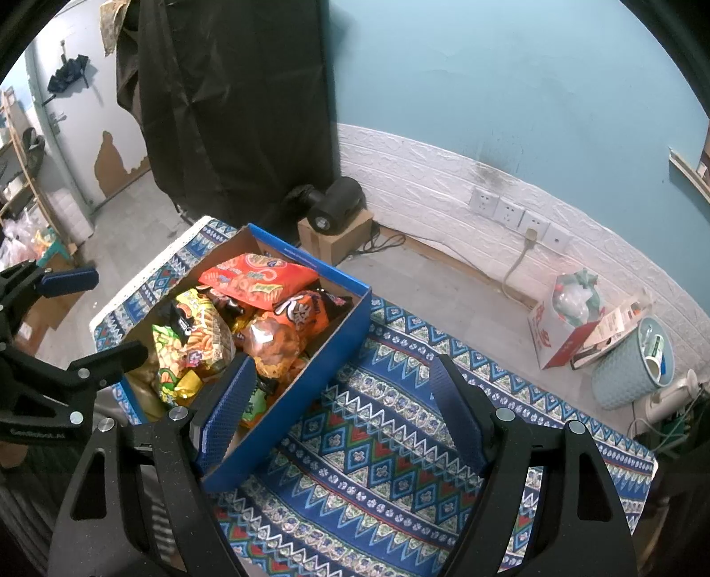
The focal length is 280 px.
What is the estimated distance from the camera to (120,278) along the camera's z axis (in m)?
1.01

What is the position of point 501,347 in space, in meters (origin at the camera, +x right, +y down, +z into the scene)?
(0.465, 0.186, 0.771)

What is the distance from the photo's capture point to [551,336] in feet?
2.02

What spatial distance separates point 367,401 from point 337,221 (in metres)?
0.66

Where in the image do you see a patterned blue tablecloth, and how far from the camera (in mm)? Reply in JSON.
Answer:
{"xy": [381, 459], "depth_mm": 286}

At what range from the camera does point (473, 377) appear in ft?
1.12

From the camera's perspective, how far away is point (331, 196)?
2.944 feet

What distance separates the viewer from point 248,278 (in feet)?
1.10

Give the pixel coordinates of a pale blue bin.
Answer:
[636,364]

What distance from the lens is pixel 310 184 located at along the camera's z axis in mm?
901

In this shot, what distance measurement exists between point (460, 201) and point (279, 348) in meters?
0.73

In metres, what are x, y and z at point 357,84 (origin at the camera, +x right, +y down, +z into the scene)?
(0.014, -0.633, 0.686)

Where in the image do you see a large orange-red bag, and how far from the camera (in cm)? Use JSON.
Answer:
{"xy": [257, 279], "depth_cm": 33.3}

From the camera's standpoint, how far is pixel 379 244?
1.04 metres

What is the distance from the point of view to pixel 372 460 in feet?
0.93

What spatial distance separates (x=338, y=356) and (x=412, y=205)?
72.1cm

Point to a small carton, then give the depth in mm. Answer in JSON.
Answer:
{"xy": [337, 244], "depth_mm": 926}

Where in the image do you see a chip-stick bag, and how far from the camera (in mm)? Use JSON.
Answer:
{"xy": [199, 342], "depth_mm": 258}

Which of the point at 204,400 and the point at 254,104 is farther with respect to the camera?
the point at 254,104

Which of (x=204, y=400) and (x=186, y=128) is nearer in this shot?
(x=204, y=400)

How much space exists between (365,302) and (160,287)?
43.6 cm

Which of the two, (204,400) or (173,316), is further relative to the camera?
(173,316)
